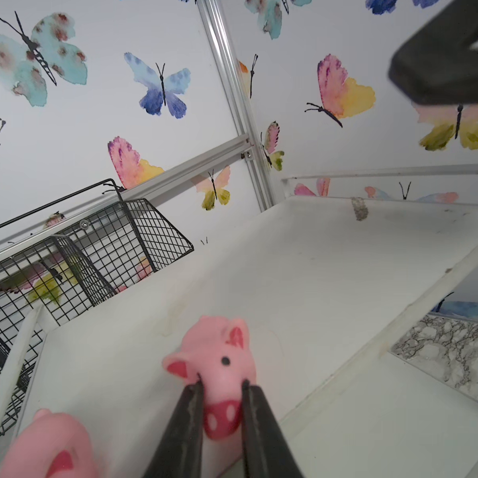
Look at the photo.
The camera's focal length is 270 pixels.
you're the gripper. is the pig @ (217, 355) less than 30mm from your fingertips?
Yes.
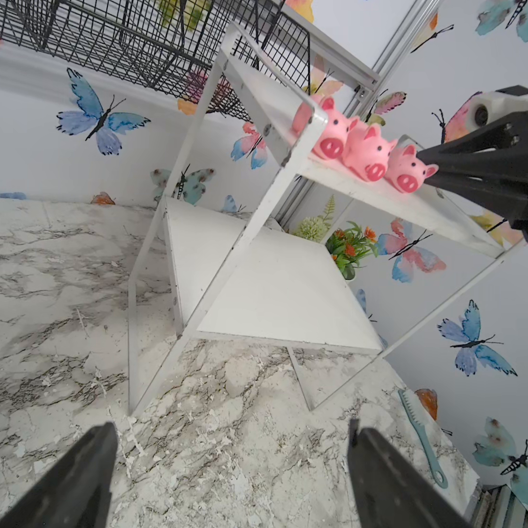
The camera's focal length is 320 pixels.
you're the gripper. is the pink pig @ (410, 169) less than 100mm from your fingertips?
No.
